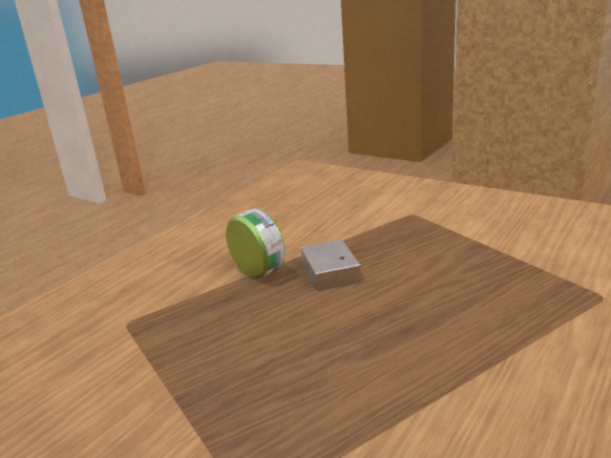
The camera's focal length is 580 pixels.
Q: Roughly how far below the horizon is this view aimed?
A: Approximately 25 degrees.
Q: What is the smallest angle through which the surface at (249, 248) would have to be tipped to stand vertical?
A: Approximately 0 degrees.
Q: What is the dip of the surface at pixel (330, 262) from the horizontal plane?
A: Approximately 0 degrees.
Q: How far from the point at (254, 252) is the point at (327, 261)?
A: Approximately 0.092 m.
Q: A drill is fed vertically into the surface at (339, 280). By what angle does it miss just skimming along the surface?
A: Approximately 0 degrees.
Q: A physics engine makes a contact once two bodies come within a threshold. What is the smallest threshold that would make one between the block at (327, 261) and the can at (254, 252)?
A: Approximately 0.027 m.
